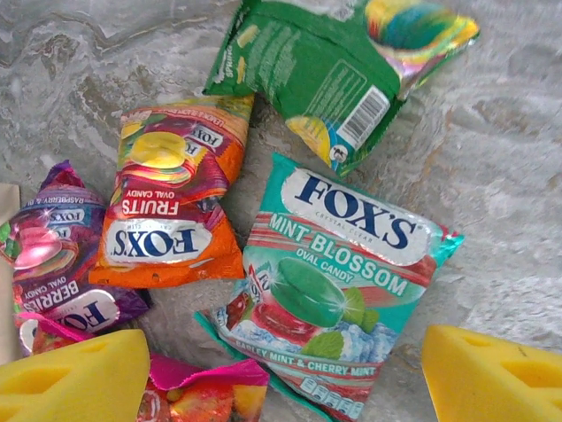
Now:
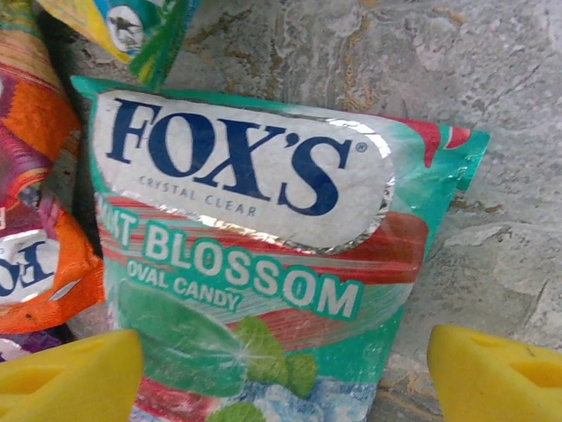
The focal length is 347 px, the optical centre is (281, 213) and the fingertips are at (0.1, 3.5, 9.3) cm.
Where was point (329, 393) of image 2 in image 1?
[379, 333]
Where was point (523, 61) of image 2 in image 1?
[479, 214]
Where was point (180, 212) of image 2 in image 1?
[335, 232]
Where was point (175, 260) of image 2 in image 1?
[326, 253]
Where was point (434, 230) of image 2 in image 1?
[439, 268]
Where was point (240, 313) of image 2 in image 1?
[350, 284]
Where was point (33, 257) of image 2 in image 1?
[188, 237]
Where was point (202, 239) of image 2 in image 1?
[343, 246]
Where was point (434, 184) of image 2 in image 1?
[442, 249]
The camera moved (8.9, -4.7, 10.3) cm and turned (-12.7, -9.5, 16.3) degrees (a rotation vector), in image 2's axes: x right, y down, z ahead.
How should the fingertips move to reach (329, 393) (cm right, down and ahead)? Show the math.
In image 1: (379, 333)
Lens distortion: small
With the camera's turn undone = (379, 333) rotated by (12.7, 9.5, -16.3) degrees = (459, 217)
Disparity in y = 217 - 393 = -176 px
Pixels from centre = 217 - 213 = 4 px
Depth = (focal length * move down - pixels from centre * move ahead) / disparity = (347 * (-4.7) - 4 * 10.3) / (-176) = (-1630.9 - 41.2) / (-176) = -1672.1 / (-176) = 9.5 cm
Right of the camera = (x - centre x) * depth / focal length = (329 - 281) * 9.5 / 347 = 1.3 cm
Down from the camera = (y - centre y) * depth / focal length = (393 - 213) * 9.5 / 347 = 4.9 cm
From the fingertips = (right, down, depth) - fingertips = (1.3, 4.9, 9.5) - (0.1, 3.5, 9.3) = (1.2, 1.4, 0.2) cm
If I closed now, would that point be between the fingertips? maybe
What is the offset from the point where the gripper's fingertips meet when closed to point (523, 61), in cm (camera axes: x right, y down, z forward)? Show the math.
In image 1: (479, 214)
Lens distortion: small, but the shift is too small to rely on once the turn is undone
Depth by eye ≈ 8.0 cm
Right of the camera = (x - centre x) * depth / focal length = (523 - 281) * 8.0 / 347 = 5.6 cm
Down from the camera = (y - centre y) * depth / focal length = (61 - 213) * 8.0 / 347 = -3.5 cm
From the fingertips = (right, down, depth) - fingertips = (5.6, -3.5, 8.0) - (0.1, 3.5, 9.3) = (5.5, -7.0, -1.3) cm
If I closed now, would that point be between the fingertips? no
